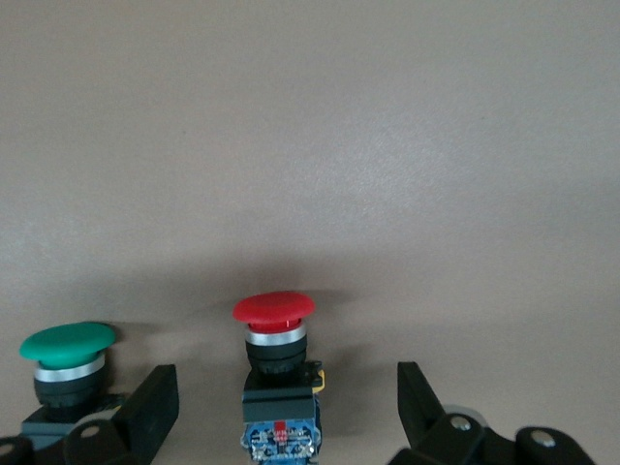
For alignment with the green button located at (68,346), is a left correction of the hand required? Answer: Yes.
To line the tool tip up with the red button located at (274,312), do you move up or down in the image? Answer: up
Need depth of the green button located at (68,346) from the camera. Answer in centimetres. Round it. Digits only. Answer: 17
